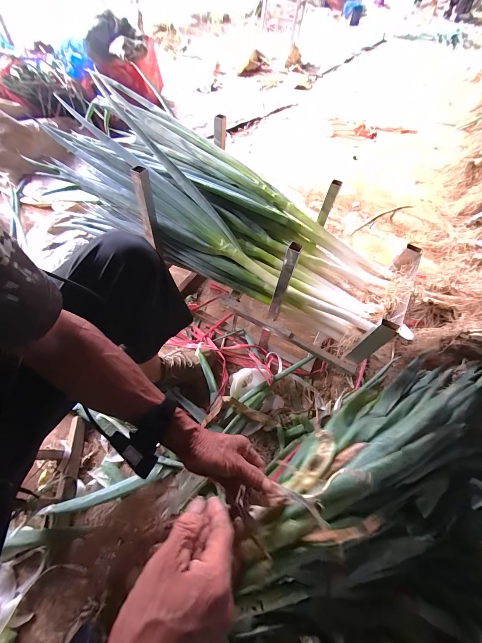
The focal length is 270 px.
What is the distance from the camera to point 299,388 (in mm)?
823

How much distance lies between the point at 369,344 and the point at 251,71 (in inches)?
97.00

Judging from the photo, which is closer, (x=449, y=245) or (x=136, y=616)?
(x=136, y=616)

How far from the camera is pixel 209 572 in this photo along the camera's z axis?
0.694 ft

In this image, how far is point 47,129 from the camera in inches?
26.27

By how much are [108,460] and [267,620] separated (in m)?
0.47

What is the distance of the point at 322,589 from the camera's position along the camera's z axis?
42.8cm

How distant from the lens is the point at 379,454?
0.49m

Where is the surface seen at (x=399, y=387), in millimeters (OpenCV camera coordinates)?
(415, 172, 712)

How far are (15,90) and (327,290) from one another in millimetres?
1736

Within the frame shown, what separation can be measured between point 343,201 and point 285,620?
1558 millimetres

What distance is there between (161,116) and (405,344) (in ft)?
3.35

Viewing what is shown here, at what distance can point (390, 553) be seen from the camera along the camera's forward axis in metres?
0.45

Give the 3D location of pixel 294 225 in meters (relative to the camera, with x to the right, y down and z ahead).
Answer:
(0.146, -0.264, 0.743)

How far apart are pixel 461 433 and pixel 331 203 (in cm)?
65.6

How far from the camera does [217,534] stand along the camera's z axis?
0.808 ft

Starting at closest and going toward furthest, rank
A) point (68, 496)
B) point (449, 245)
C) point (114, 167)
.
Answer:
point (68, 496), point (114, 167), point (449, 245)

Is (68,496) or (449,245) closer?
(68,496)

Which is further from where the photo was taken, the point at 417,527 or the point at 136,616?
the point at 417,527

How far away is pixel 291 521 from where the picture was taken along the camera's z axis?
0.41m

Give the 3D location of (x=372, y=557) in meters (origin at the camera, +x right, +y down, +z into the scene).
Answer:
(0.213, 0.380, 0.441)

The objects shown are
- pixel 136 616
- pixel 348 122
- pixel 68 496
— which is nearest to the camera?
pixel 136 616

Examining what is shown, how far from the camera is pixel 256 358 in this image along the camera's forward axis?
828 millimetres
